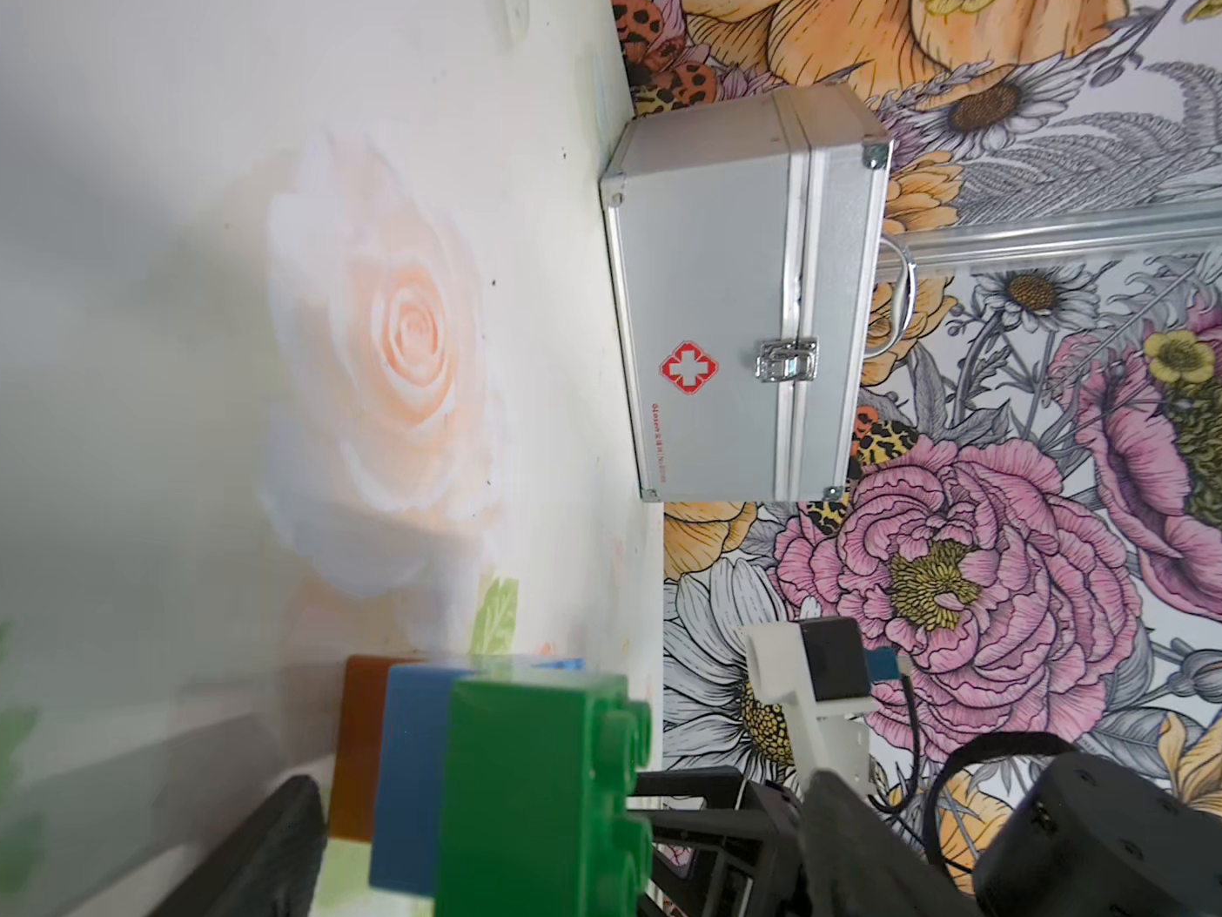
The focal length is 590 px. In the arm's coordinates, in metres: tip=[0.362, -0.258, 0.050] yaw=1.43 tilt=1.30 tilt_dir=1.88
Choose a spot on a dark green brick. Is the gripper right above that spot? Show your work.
Dark green brick: at (527, 822)
Going straight down, the gripper lands at: (342, 768)
Gap right in the image ≈ -0.026 m (measured parallel to the ground, though from here the point appears right of the landing spot)
Gap up in the image ≈ 0.013 m (measured parallel to the ground, though from here the point appears below the landing spot)
Image right, in the arm's axes = (cos(yaw), sin(yaw)) = (cos(1.43), sin(1.43)) = (0.140, 0.990)
Image up, in the arm's axes = (-sin(yaw), cos(yaw)) = (-0.990, 0.140)
Move = gap right × image right + gap up × image up = -0.026 × (0.140, 0.990) + 0.013 × (-0.990, 0.140) = (-0.017, -0.024) m
Target = tip + move = (0.362, -0.258) + (-0.017, -0.024) = (0.345, -0.282) m
Distance to move = √((-0.017)² + (-0.024)²) = 0.029 m
Lined up (within 0.02 m)? 0.029 ≥ 0.02, so no
